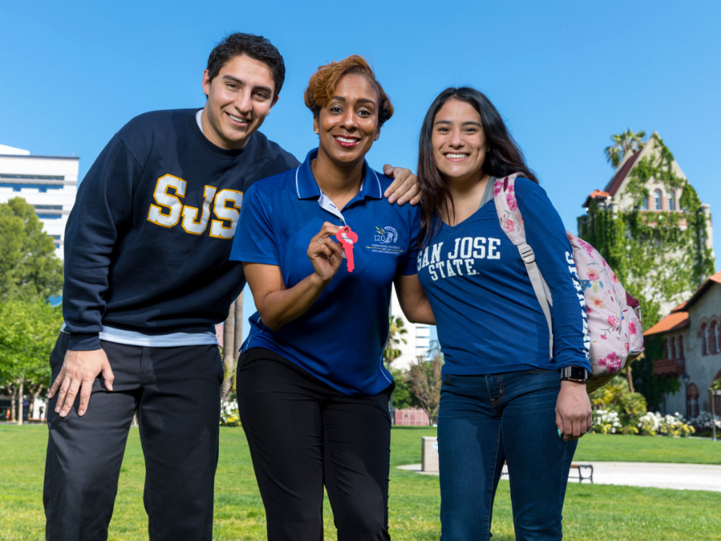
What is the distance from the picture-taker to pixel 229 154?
3583 mm

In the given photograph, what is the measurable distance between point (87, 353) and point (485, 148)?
2.18 meters

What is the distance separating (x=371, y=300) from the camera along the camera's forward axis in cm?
314

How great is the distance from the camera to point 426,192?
137 inches

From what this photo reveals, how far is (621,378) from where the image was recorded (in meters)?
43.4

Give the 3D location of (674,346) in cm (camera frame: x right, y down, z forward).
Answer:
(2311, 561, 5142)

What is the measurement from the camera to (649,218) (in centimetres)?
5324

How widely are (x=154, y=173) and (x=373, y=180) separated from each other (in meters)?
1.08

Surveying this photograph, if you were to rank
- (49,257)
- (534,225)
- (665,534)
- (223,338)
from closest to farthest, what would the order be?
(534,225) < (665,534) < (223,338) < (49,257)

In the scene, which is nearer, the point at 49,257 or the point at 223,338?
the point at 223,338

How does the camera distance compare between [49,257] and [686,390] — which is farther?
[49,257]

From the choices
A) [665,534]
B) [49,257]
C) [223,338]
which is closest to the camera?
[665,534]

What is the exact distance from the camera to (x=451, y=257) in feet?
10.6

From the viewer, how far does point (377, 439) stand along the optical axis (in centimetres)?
306

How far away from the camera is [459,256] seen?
3.22 metres

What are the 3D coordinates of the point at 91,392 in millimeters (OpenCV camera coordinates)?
(-1301, 592, 3309)

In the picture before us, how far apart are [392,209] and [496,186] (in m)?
0.51

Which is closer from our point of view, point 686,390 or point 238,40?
point 238,40

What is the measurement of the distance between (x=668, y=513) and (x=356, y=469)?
9.20m

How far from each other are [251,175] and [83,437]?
153 cm

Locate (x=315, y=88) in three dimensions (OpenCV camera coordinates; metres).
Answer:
(-0.21, -0.84, 3.18)

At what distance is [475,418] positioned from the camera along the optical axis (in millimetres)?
3185

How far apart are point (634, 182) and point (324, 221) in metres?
55.5
